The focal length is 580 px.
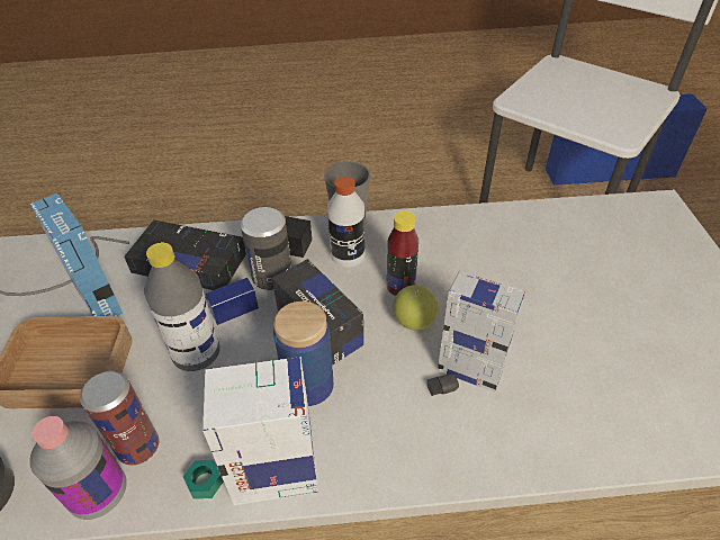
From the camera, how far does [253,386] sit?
584mm

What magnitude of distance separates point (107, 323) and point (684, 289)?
2.881 ft

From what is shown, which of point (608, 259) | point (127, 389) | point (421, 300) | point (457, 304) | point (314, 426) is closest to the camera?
point (127, 389)

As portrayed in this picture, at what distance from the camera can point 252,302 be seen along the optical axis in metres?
0.873

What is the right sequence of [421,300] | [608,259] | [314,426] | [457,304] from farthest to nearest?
[608,259] → [421,300] → [314,426] → [457,304]

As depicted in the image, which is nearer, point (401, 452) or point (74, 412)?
point (401, 452)

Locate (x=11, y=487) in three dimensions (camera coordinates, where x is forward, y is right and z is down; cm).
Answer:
(68.8, -41.5, 25.9)

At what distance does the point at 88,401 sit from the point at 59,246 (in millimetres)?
237

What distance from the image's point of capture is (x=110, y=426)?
25.32 inches

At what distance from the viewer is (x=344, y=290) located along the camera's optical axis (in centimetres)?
91.3

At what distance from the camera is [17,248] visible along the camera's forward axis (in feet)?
3.256

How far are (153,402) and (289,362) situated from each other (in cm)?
27.9

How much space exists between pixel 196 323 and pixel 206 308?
2.5 centimetres

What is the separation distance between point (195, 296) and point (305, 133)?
1834 mm

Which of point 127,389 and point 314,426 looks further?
point 314,426

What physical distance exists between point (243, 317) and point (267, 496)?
0.287m

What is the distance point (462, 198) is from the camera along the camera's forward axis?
2136 millimetres

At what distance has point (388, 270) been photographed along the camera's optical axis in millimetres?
879

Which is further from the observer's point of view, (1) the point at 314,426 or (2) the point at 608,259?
(2) the point at 608,259

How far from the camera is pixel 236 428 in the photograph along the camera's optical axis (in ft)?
1.829

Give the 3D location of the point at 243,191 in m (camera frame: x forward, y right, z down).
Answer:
(2.182, -0.440, -0.295)

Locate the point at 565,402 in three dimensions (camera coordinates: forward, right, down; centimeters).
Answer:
(76.8, 27.3, 17.6)

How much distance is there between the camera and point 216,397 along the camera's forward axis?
576mm
